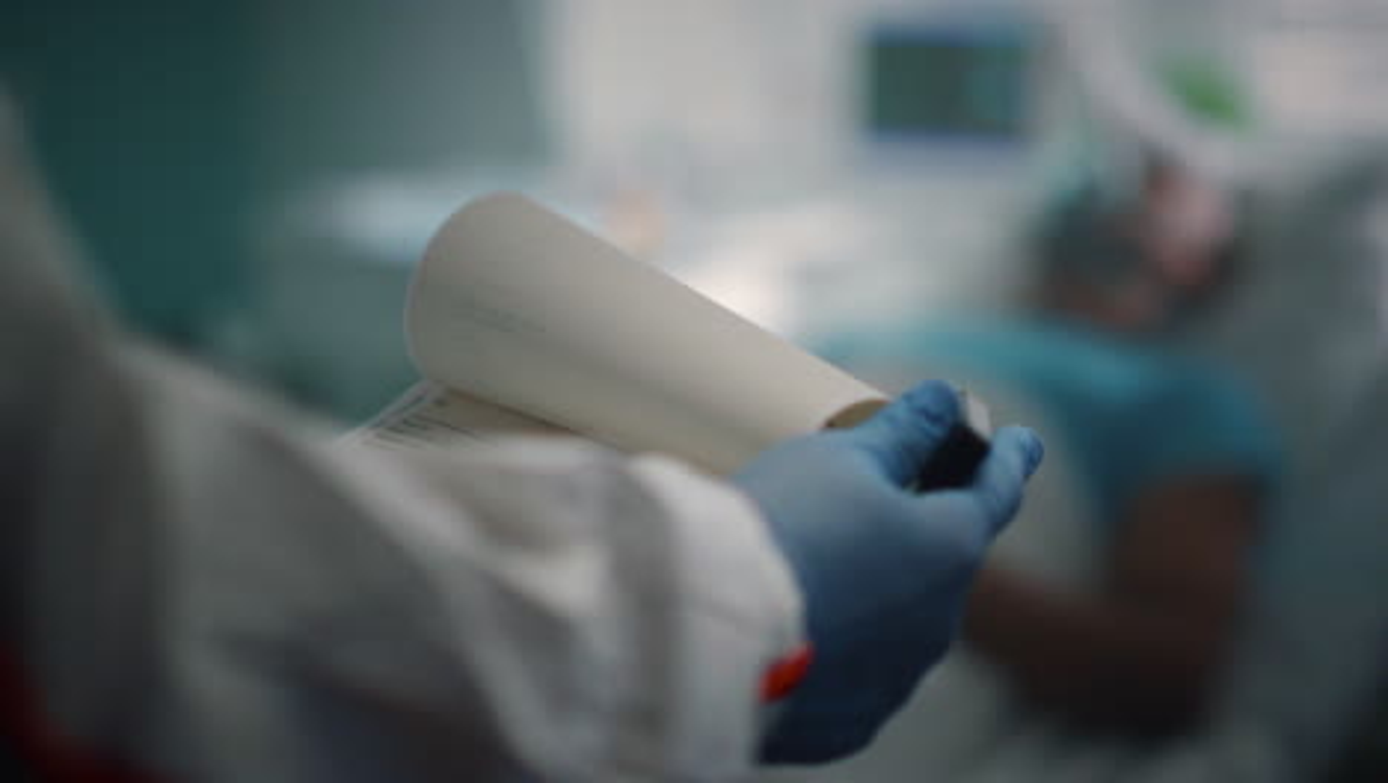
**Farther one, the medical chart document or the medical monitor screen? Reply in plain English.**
Of the medical chart document and the medical monitor screen, the one sitting further away is the medical monitor screen.

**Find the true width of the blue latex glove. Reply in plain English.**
Edge to edge, the blue latex glove spans 11.1 cm.

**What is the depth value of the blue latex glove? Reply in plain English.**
The camera is separated from the blue latex glove by 73.1 cm.

